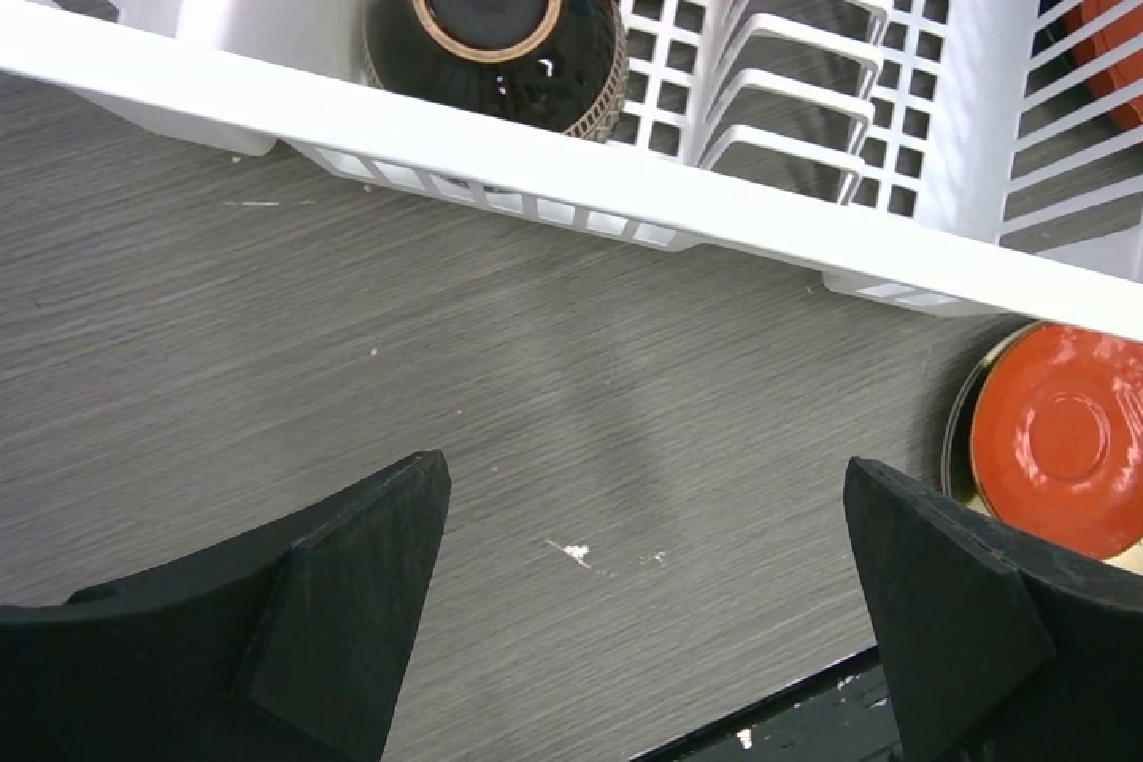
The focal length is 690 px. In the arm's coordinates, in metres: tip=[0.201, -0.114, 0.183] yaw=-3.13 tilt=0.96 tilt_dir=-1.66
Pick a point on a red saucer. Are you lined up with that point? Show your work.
Red saucer: at (1078, 413)
Spot straight below the gripper: (592, 451)
Gap right in the image ≈ 0.237 m
Gap up in the image ≈ 0.018 m
Image right, in the arm's axes = (cos(yaw), sin(yaw)) = (cos(-3.13), sin(-3.13)) = (-1.000, -0.012)
Image up, in the arm's axes = (-sin(yaw), cos(yaw)) = (0.012, -1.000)
Move = gap right × image right + gap up × image up = 0.237 × (-1.000, -0.012) + 0.018 × (0.012, -1.000) = (-0.237, -0.021) m
Goal = tip + move = (0.201, -0.114) + (-0.237, -0.021) = (-0.036, -0.135) m
Distance to move = √((-0.237)² + (-0.021)²) = 0.238 m
Lined up (within 0.02 m)? 0.238 ≥ 0.02, so no
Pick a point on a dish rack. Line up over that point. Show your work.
Dish rack: at (934, 237)
Spot straight below the gripper: (592, 451)
Gap right in the image ≈ 0.083 m
Gap up in the image ≈ 0.061 m
Image right, in the arm's axes = (cos(yaw), sin(yaw)) = (cos(-3.13), sin(-3.13)) = (-1.000, -0.012)
Image up, in the arm's axes = (-sin(yaw), cos(yaw)) = (0.012, -1.000)
Move = gap right × image right + gap up × image up = 0.083 × (-1.000, -0.012) + 0.061 × (0.012, -1.000) = (-0.082, -0.062) m
Goal = tip + move = (0.201, -0.114) + (-0.082, -0.062) = (0.119, -0.176) m
Distance to move = √((-0.082)² + (-0.062)²) = 0.103 m
Lined up before the move (within 0.02 m)? 0.103 ≥ 0.02, so no
